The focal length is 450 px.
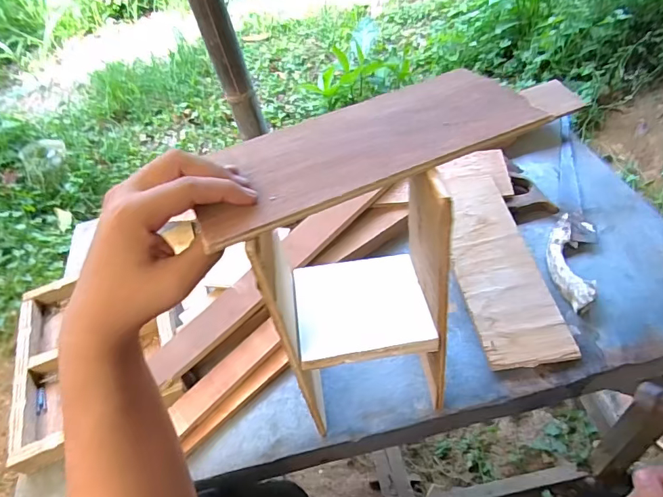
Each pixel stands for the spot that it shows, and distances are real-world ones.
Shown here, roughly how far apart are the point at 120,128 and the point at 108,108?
12.8cm

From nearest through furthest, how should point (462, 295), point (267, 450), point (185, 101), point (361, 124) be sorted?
point (361, 124)
point (267, 450)
point (462, 295)
point (185, 101)

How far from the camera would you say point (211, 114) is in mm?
2061

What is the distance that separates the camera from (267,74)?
218.6 cm

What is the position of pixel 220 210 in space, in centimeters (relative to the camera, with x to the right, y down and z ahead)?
(-8.1, -2.7, 33.3)

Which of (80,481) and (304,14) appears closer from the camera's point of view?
(80,481)

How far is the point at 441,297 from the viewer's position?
1.304 feet

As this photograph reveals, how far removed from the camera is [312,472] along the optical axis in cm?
100.4

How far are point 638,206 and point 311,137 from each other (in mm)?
551

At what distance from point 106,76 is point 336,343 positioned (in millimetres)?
2143

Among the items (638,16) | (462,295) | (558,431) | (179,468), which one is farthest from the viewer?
(638,16)

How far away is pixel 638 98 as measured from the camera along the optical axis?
1550 millimetres

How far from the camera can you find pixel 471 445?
3.303 feet

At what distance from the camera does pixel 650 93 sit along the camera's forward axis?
1.554m

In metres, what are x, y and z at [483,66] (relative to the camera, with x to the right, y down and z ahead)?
(0.586, -0.705, 1.757)

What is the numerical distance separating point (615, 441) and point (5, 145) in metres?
2.090

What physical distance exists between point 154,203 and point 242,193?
0.192ft

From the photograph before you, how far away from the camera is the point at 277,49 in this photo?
2318 mm

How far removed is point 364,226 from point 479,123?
34.7 cm

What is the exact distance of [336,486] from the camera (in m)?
0.996

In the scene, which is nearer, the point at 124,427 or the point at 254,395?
the point at 124,427

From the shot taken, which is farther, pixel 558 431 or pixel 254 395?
pixel 558 431

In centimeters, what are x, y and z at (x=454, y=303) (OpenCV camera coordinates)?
(16.8, 7.4, 62.0)
